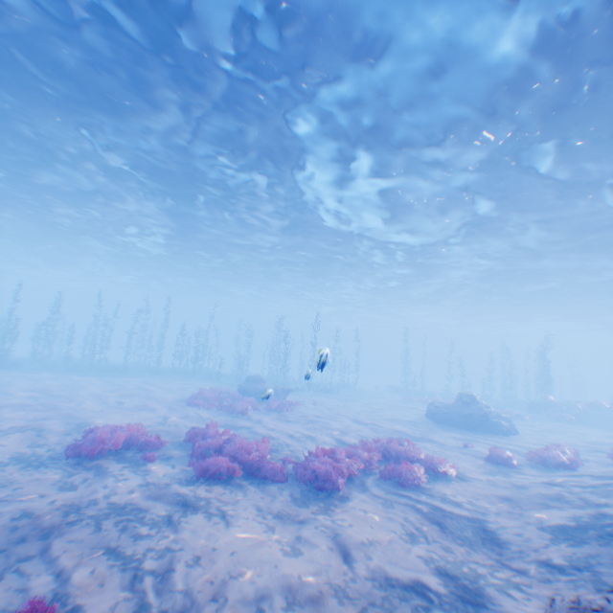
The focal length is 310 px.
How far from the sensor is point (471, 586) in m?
4.92

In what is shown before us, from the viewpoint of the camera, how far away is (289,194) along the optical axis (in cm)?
1814

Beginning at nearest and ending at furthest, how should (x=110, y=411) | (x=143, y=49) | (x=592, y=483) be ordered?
1. (x=592, y=483)
2. (x=143, y=49)
3. (x=110, y=411)

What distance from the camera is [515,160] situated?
13375mm

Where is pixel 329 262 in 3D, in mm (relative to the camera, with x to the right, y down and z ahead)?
(2317, -4303, 30266)

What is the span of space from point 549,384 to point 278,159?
105 feet

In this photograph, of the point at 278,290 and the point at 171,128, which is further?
the point at 278,290

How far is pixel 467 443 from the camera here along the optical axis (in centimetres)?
1435

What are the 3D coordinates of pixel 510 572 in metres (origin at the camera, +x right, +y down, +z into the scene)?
(3.51, 4.59, 5.29)

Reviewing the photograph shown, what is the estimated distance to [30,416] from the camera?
12227 millimetres

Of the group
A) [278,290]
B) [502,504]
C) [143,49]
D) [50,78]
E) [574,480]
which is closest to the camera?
[502,504]

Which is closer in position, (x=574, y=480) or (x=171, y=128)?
(x=574, y=480)

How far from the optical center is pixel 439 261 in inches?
1051

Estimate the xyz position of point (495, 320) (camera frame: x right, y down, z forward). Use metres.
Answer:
(32.61, 2.39, 52.84)

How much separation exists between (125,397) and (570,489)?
20450mm

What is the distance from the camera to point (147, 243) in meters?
30.0

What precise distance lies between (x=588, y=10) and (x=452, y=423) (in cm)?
1915

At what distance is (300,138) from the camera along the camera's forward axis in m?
13.3

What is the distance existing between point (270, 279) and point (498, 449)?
3100cm

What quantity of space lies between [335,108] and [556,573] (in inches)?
546

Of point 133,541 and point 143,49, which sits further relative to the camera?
point 143,49

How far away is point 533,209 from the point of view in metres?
17.1

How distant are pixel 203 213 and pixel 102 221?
33.7 feet
